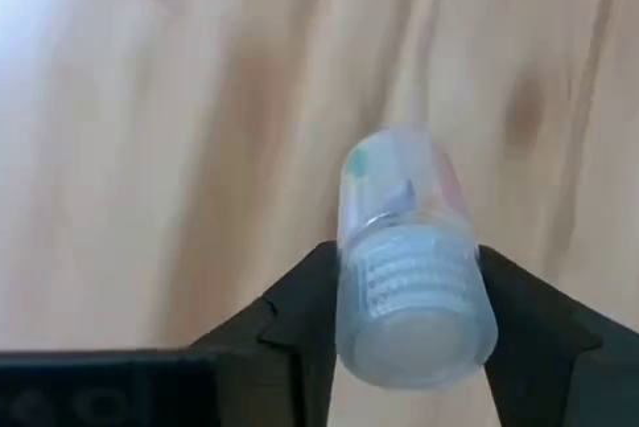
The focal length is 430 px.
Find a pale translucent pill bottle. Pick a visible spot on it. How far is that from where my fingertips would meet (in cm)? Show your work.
Where the fingertips would meet: at (411, 269), depth ≈ 11.0 cm
Pale translucent pill bottle: at (416, 328), depth ≈ 8.1 cm
Forward = object depth − fingertip depth = 8.1 − 11.0 = -2.9 cm
Right of the fingertips ≈ -0.2 cm
Down from the fingertips ≈ 0.6 cm
Total distance = √(forward² + right² + down²) = √((-2.9)² + (-0.2)² + 0.6²) = 3.0 cm
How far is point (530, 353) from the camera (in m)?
0.073
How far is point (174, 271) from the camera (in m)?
0.207
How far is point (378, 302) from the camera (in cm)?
8.1
